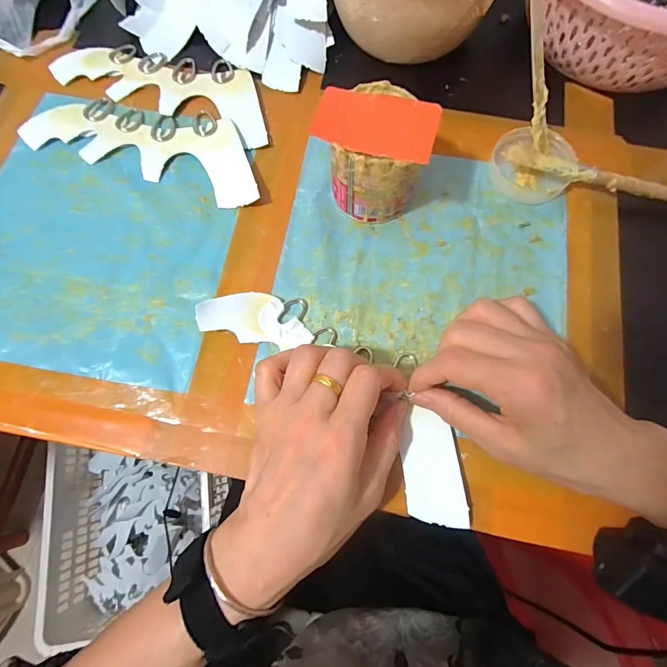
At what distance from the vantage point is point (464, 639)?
0.327 meters

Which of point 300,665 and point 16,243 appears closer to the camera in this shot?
point 300,665

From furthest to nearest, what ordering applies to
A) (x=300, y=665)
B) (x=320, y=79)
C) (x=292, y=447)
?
1. (x=320, y=79)
2. (x=300, y=665)
3. (x=292, y=447)

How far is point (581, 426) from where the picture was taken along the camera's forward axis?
195 millimetres

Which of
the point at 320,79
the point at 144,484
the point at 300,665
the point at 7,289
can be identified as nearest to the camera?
the point at 300,665

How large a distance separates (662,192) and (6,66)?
59.2 cm

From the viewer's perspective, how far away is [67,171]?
1.060ft

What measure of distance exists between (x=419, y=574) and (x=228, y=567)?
258 mm

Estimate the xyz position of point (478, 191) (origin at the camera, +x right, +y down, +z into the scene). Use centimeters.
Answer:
(12.1, -11.9, 31.1)

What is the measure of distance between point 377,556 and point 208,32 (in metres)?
0.545

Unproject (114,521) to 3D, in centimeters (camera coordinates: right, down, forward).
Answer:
(-45.0, 38.7, 76.5)

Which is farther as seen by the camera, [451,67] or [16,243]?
[451,67]

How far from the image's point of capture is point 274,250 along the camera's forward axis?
0.301 m

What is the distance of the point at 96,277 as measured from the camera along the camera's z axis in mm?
298

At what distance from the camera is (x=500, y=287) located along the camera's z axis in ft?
0.944

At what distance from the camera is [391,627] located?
31.0 centimetres

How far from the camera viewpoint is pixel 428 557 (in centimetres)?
39.5

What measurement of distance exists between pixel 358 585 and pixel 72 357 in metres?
0.336

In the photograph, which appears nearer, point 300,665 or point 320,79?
point 300,665

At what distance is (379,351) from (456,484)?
0.332 feet

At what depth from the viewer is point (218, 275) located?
0.968 feet

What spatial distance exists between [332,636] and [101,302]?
31.2 centimetres

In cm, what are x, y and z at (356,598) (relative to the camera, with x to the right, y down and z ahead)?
(2.3, 26.0, 36.6)
